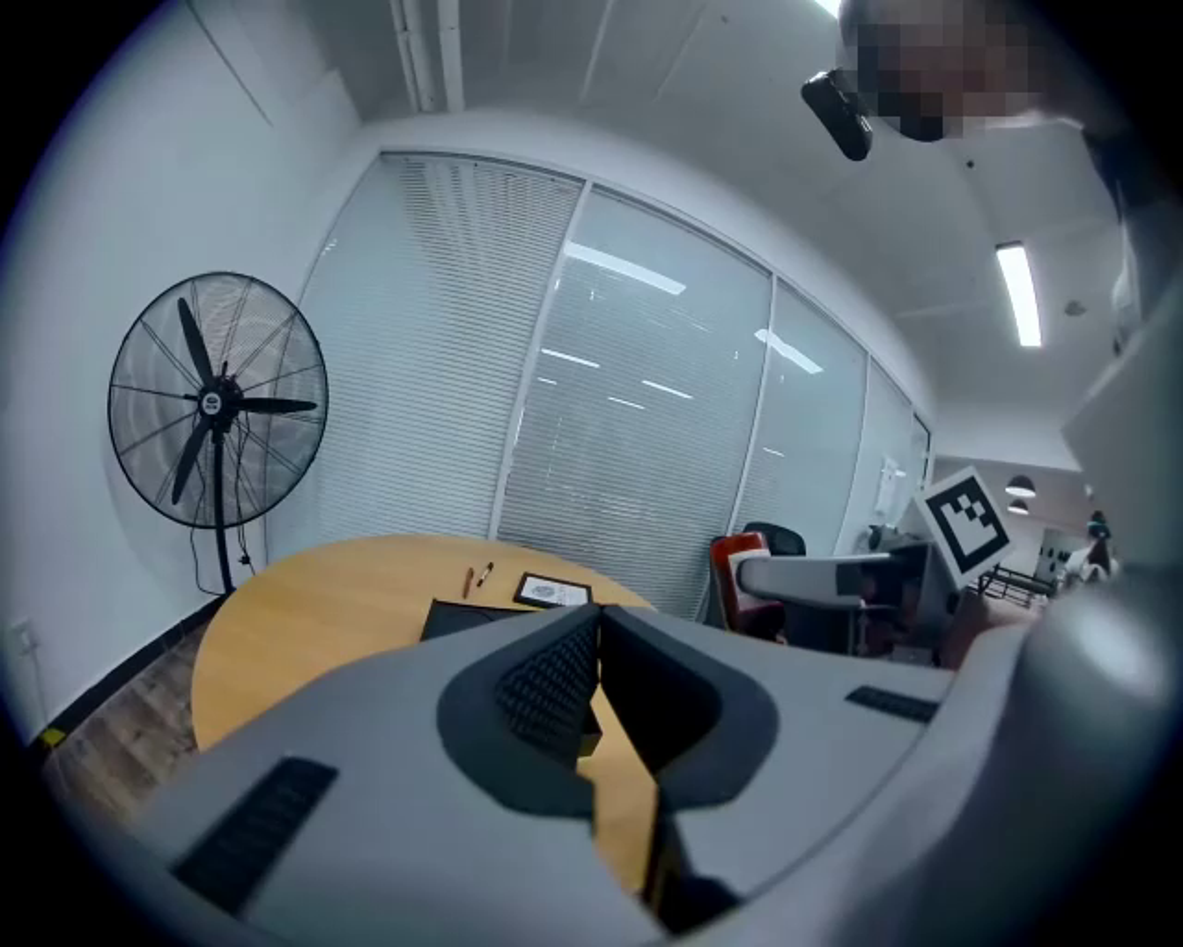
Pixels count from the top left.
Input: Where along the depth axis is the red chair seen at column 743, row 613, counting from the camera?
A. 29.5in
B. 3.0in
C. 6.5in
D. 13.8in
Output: C
